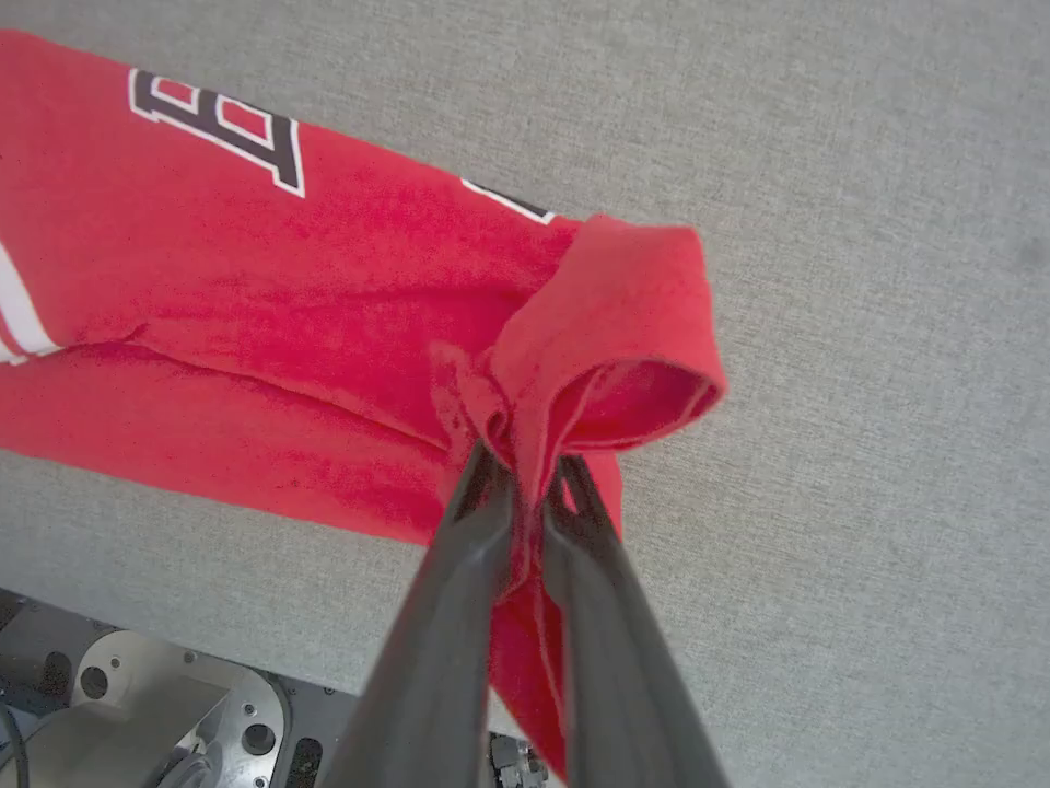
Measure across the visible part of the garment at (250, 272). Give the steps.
Physical size: about 13.4 cm
Edge pixels: (205, 495), (282, 116)
Size in the image = sqrt((282 - 205)^2 + (495 - 116)^2) = 387 px
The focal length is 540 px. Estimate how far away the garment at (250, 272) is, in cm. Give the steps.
Distance = focal length * physical size / size in the image = 540 * 13.4 / 387 = 18.7 cm
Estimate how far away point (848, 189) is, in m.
0.188
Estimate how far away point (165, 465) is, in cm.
19.1
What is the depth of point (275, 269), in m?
0.177
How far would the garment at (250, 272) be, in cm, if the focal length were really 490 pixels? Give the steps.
Distance = focal length * physical size / size in the image = 490 * 13.4 / 387 = 17.0 cm
